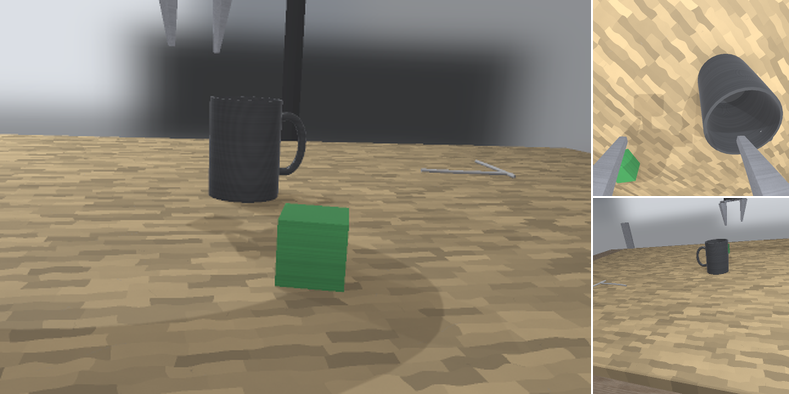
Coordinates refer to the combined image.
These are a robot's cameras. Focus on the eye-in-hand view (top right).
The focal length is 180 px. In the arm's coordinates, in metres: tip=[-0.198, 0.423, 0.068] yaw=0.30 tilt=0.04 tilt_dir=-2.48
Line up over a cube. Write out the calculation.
Cube: at (628, 168)
Spot straight below the gripper: (685, 62)
Gap right in the picture ≈ -0.111 m
Gap up in the picture ≈ -0.199 m
Picture right, in the arm's axes = (cos(yaw), sin(yaw)) = (cos(0.30), sin(0.30)) = (0.955, 0.296)
Picture up, in the arm's axes = (-sin(yaw), cos(yaw)) = (-0.296, 0.955)
Move = gap right × picture right + gap up × picture up = -0.111 × (0.955, 0.296) + (-0.199) × (-0.296, 0.955) = (-0.047, -0.223) m
Goal = tip + move = (-0.198, 0.423) + (-0.047, -0.223) = (-0.245, 0.200) m
Length of the move = √((-0.047)² + (-0.223)²) = 0.228 m
Lined up before the move (within 0.02 m)? 0.228 ≥ 0.02, so no
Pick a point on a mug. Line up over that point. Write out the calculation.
Mug: at (737, 108)
Spot straight below the gripper: (685, 62)
Gap right in the picture ≈ 0.079 m
Gap up in the picture ≈ -0.061 m
Picture right, in the arm's axes = (cos(yaw), sin(yaw)) = (cos(0.30), sin(0.30)) = (0.955, 0.296)
Picture up, in the arm's axes = (-sin(yaw), cos(yaw)) = (-0.296, 0.955)
Move = gap right × picture right + gap up × picture up = 0.079 × (0.955, 0.296) + (-0.061) × (-0.296, 0.955) = (0.094, -0.035) m
Goal = tip + move = (-0.198, 0.423) + (0.094, -0.035) = (-0.104, 0.388) m
Length of the move = √(0.094² + (-0.035)²) = 0.100 m
Lined up before the move (within 0.02 m)? 0.100 ≥ 0.02, so no
